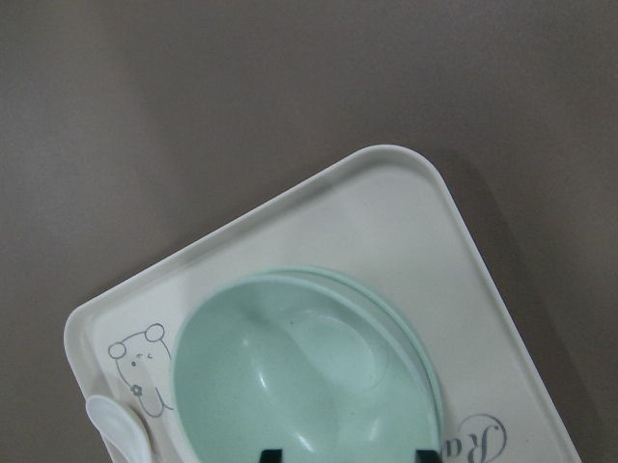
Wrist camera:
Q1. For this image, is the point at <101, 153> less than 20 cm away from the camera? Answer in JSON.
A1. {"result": false}

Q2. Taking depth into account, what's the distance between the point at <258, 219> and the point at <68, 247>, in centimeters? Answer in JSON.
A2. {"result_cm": 17.0}

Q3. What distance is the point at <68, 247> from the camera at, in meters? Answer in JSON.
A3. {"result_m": 0.344}

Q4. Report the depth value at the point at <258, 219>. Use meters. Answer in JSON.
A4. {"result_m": 0.275}

